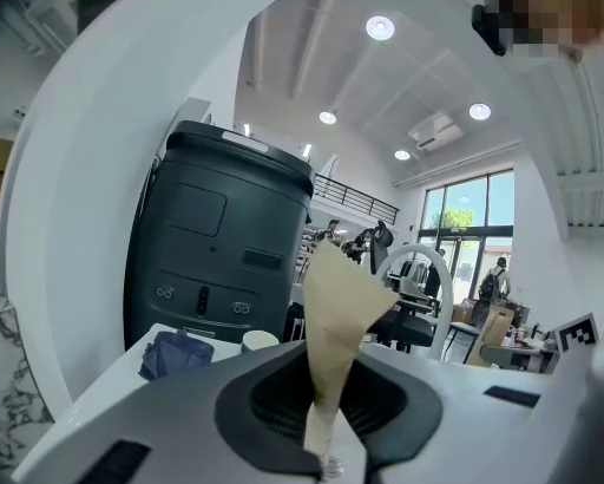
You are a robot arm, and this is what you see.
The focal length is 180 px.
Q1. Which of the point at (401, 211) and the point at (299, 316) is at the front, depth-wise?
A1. point at (299, 316)

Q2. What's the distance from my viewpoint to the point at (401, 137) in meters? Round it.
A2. 4.7

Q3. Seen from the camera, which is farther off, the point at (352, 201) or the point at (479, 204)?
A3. point at (352, 201)

